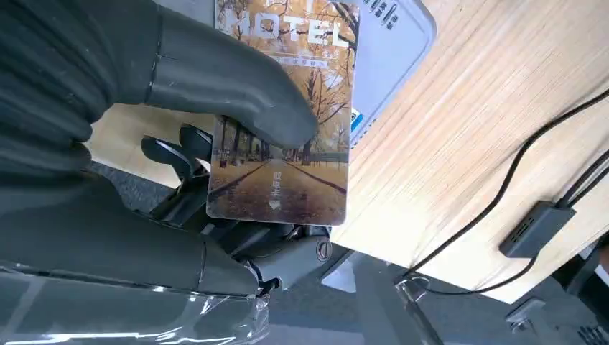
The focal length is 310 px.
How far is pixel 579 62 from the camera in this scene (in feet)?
0.740

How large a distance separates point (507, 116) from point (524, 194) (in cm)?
10.6

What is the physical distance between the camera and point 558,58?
0.218 meters

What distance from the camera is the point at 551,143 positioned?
0.267 meters

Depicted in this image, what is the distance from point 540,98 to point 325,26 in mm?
204

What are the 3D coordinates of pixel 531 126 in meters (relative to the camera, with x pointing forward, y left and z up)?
(0.250, -0.184, 0.039)

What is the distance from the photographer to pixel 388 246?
0.291m

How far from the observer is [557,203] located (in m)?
0.317

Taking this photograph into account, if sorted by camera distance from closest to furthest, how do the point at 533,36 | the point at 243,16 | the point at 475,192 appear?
the point at 243,16 → the point at 533,36 → the point at 475,192

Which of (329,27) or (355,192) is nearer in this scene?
(329,27)

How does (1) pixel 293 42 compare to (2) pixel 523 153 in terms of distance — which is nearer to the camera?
(1) pixel 293 42

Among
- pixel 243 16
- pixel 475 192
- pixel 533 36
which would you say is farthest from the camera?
pixel 475 192

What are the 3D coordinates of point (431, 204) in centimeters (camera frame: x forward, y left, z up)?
(27.1, -11.1, -2.6)

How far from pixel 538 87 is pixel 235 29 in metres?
0.227

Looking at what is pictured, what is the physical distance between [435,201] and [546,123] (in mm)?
108

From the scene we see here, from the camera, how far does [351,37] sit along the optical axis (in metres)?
0.126

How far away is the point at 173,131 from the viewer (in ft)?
0.596

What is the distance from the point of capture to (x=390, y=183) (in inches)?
9.54

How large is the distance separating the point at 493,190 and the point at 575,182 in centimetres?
10.1

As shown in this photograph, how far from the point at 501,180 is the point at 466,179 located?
41mm

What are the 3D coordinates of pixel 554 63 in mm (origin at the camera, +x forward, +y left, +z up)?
(219, -178, 79)

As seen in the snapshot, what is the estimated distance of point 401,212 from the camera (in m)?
0.267

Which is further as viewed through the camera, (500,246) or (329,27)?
(500,246)
